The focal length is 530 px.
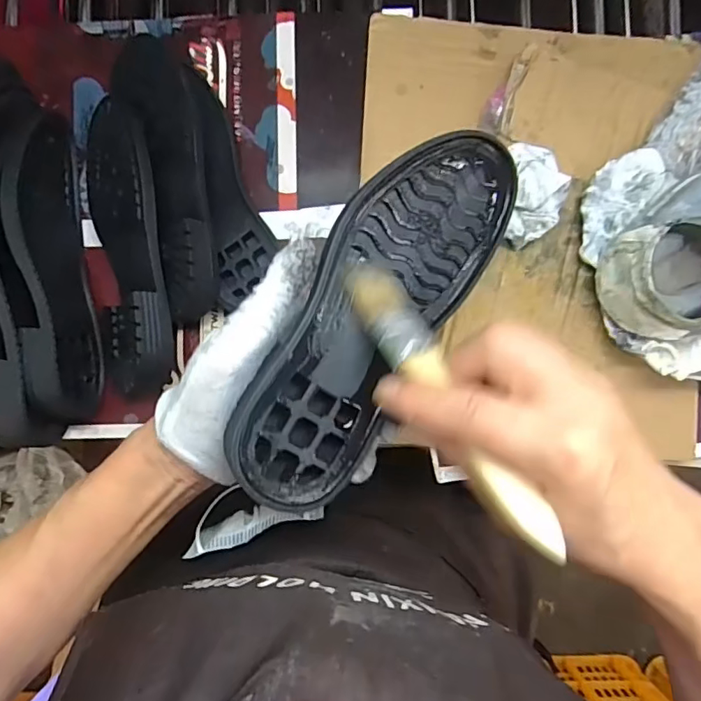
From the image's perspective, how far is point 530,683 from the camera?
0.694ft

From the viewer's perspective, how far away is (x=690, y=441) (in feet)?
1.285

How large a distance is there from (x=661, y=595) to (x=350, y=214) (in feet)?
0.697

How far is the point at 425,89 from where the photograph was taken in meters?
0.394

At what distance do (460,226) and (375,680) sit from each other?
8.37 inches

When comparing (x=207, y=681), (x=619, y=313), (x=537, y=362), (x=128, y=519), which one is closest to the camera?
(x=207, y=681)

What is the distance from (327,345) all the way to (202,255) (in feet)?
0.536

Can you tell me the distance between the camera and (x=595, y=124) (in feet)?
1.278

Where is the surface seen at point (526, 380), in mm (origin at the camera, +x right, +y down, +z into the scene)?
(69, 12, 208)

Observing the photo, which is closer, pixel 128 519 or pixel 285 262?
pixel 285 262

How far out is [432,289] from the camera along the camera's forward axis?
0.274m

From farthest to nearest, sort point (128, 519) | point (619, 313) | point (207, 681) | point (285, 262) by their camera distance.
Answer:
point (619, 313), point (128, 519), point (285, 262), point (207, 681)

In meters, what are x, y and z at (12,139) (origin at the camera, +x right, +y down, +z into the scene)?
(-0.220, -0.137, 0.343)

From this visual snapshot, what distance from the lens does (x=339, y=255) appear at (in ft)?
0.809

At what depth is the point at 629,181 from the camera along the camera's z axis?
14.70 inches

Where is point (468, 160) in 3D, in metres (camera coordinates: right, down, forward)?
(0.063, -0.101, 0.280)

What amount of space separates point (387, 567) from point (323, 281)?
197 millimetres

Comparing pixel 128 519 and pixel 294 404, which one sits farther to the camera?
pixel 128 519

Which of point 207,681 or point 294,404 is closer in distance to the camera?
point 207,681

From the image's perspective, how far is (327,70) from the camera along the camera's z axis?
0.408 meters

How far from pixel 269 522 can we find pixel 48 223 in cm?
25.7

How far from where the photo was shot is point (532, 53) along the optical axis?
38.0 cm

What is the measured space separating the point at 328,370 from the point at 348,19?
12.62 inches
